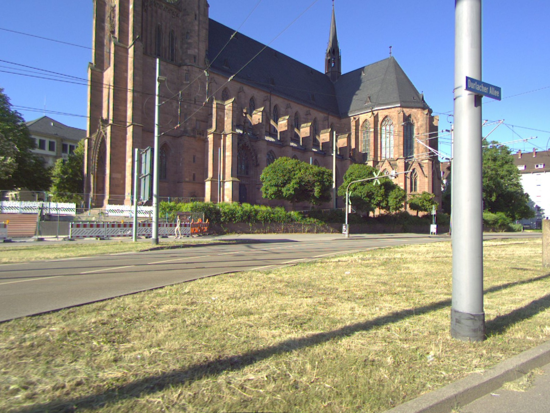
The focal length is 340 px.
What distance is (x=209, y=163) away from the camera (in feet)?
136

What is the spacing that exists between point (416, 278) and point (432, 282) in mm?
613

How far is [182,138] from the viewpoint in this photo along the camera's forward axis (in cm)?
4267

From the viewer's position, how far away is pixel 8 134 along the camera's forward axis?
4320 centimetres

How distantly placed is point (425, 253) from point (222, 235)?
1557 centimetres

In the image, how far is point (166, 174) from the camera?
43.0m

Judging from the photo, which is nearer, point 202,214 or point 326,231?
point 202,214

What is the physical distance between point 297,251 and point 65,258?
9.77 metres

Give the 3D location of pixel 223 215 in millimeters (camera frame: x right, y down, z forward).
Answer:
(-4899, 882, 32058)

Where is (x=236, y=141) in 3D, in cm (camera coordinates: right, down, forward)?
(-495, -800, 4319)

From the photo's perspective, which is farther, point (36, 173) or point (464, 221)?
point (36, 173)

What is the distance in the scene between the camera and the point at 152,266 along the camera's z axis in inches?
409

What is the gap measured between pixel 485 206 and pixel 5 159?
83.3 m

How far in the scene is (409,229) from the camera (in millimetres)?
47315

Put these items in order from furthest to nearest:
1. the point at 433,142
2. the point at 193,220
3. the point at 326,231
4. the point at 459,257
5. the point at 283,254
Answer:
the point at 433,142, the point at 326,231, the point at 193,220, the point at 283,254, the point at 459,257

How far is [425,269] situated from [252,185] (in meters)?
35.4

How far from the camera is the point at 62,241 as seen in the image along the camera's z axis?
1750cm

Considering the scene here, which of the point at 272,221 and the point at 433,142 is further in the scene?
the point at 433,142

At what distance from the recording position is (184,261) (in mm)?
11618

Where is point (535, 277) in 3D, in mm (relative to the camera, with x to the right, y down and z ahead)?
(6988, 1848, 9498)

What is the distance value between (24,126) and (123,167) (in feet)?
74.1

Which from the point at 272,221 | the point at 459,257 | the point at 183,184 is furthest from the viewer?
the point at 183,184

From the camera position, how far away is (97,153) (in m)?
43.6
